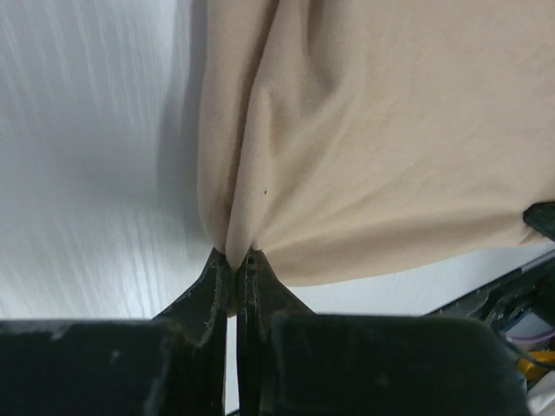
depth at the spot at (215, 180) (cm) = 12.4
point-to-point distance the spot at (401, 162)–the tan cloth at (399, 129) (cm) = 1.7
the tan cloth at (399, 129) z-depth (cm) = 16.3
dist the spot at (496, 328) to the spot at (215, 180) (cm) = 46.1
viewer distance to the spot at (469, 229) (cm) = 23.8
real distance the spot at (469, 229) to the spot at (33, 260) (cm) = 23.2
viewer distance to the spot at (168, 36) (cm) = 10.3
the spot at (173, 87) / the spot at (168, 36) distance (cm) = 1.4
